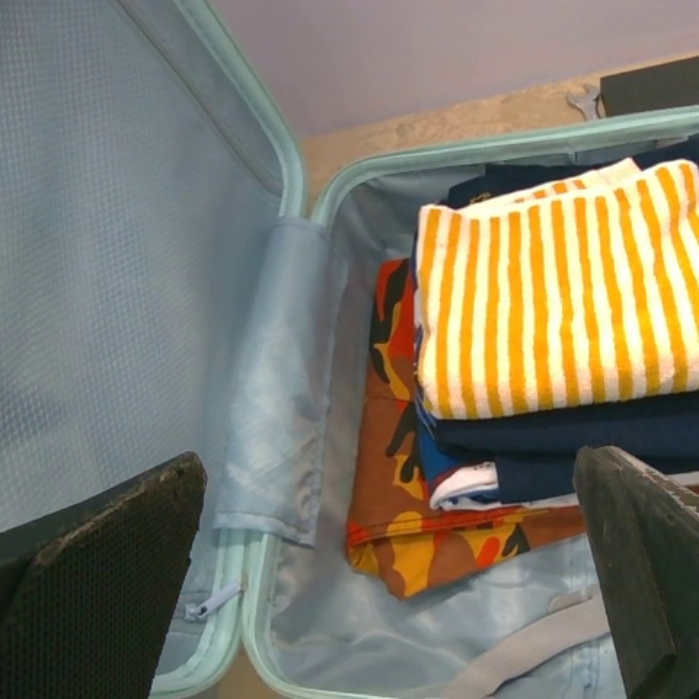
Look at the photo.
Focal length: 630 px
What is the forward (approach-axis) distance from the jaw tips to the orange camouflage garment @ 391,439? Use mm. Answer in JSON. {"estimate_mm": 200}
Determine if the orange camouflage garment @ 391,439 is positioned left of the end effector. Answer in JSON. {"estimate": true}
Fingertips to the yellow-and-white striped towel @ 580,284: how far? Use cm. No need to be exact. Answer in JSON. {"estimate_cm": 28}
